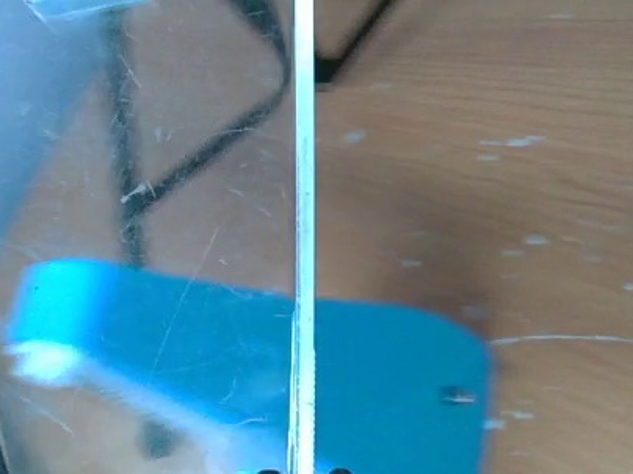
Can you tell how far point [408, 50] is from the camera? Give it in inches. 16.2 inches
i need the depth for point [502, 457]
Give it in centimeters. 26.9 centimeters
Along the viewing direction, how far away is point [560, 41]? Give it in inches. 13.5 inches
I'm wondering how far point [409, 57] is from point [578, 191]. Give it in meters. 0.157 meters
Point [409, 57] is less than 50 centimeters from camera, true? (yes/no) Yes
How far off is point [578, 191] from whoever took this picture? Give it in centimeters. 30.1 centimeters
